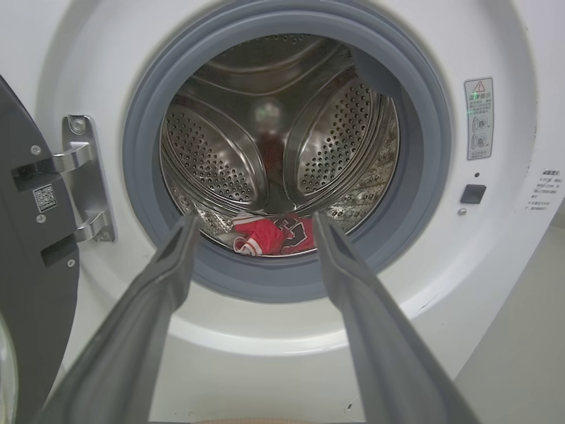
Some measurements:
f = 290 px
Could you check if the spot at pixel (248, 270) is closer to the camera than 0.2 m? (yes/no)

No

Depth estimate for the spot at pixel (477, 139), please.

About 0.304 m

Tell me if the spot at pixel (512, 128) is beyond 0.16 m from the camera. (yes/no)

Yes

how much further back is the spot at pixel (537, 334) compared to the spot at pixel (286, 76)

About 0.168 m

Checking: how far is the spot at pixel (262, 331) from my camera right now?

About 0.420 m

